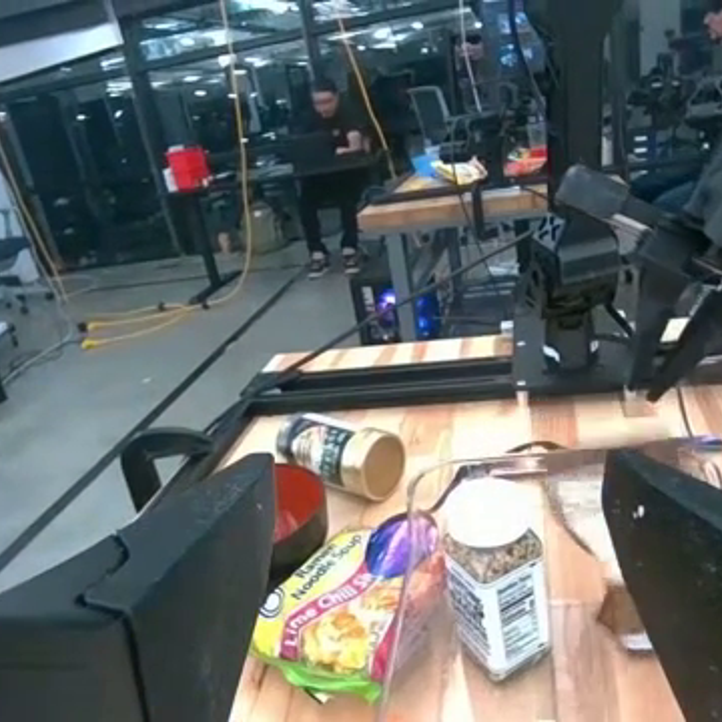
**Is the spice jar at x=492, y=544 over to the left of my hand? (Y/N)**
N

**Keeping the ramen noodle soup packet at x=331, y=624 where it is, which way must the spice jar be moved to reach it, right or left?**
left

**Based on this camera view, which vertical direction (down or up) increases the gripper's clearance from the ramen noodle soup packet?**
up

